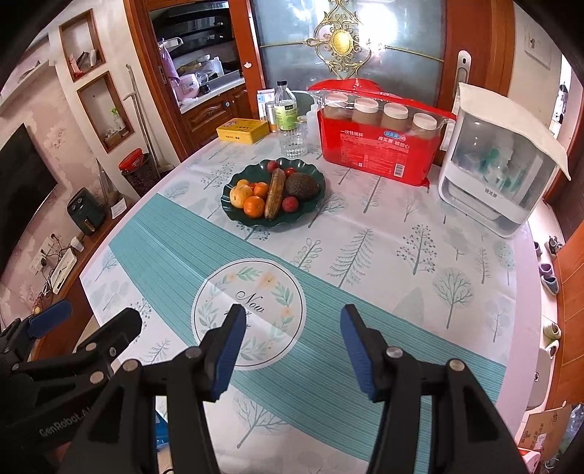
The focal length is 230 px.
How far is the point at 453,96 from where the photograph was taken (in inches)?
14.49

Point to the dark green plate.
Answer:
[314,175]

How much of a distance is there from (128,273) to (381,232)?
1.910ft

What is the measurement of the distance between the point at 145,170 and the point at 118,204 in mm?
345

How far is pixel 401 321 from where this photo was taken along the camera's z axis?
0.32 meters

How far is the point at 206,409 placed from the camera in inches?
10.51

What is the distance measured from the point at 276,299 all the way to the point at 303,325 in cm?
6.4

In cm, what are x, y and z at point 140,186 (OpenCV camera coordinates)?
(-109.3, -46.0, 127.9)

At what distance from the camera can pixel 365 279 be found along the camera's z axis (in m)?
0.37

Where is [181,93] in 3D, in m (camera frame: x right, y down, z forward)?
(-0.768, -1.085, 1.112)

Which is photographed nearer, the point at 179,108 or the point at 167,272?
the point at 167,272

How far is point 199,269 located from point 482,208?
2.145 ft

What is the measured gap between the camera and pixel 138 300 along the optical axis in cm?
38.8

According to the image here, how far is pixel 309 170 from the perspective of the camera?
525 millimetres

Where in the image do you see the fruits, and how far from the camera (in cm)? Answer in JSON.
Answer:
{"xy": [276, 193], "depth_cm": 44.9}

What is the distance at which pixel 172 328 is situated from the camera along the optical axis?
35.0 cm

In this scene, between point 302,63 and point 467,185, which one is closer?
point 467,185

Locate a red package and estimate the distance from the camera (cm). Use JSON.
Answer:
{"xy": [376, 151], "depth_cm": 46.2}

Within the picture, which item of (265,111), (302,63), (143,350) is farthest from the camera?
(265,111)

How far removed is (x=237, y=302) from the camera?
0.37 meters
